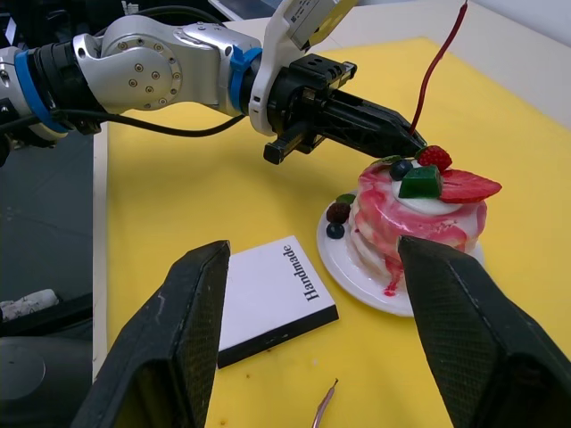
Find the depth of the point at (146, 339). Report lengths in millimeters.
roughly 60 mm
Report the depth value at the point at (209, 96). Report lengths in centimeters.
roughly 26.4 cm
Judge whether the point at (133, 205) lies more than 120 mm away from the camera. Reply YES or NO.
YES
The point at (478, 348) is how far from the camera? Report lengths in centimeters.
roughly 6.4 cm
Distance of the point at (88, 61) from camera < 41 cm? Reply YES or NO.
YES
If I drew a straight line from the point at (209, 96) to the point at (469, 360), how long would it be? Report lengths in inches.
roughly 9.7 in
